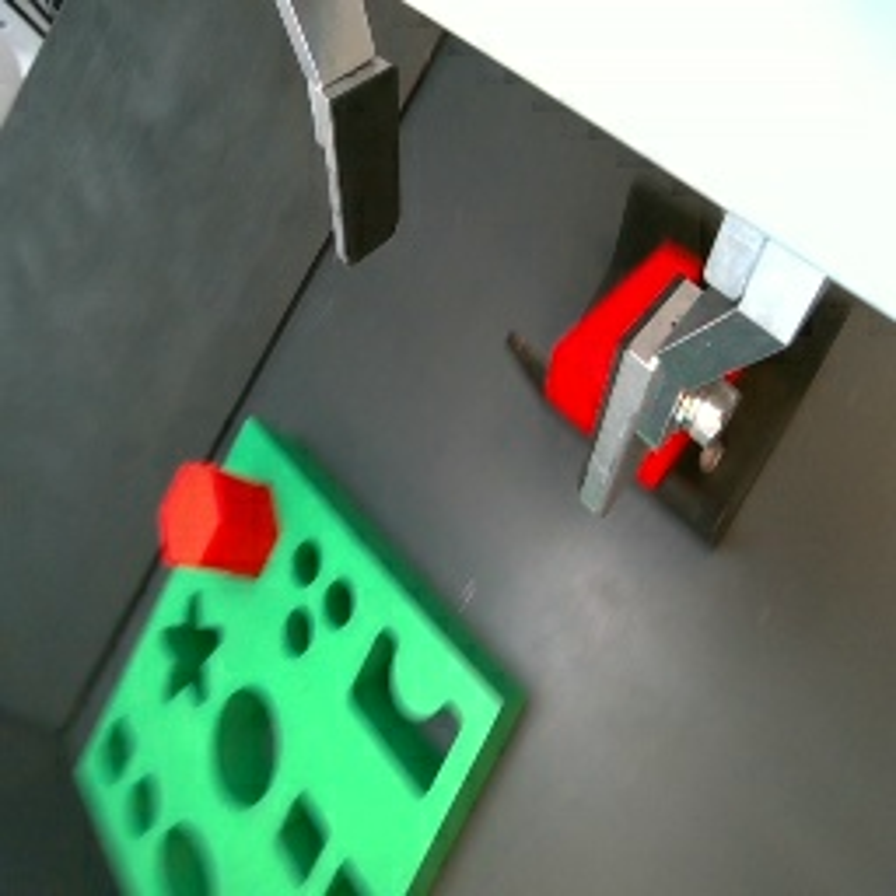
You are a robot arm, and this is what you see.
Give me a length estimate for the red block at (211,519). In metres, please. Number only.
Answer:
0.065
